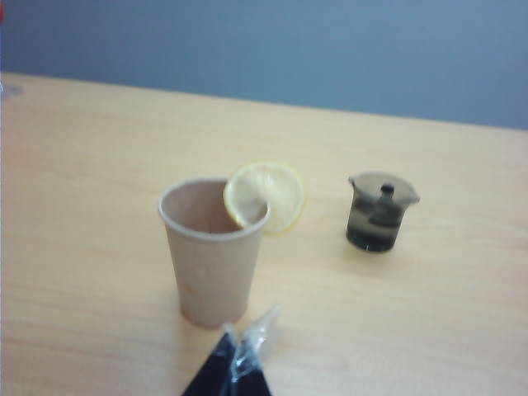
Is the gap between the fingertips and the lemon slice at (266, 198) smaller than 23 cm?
yes

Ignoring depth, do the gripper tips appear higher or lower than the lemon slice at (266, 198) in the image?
lower

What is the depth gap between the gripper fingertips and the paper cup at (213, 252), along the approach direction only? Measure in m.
0.130 m

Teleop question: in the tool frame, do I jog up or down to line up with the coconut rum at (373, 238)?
down

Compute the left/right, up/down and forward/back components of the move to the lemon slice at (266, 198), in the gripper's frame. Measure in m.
0.004 m to the right, 0.050 m down, 0.170 m forward

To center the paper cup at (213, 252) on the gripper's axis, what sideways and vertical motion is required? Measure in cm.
2.9 cm to the left, 6.8 cm down

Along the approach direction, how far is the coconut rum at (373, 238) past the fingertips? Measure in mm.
236 mm

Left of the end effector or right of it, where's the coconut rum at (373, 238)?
right

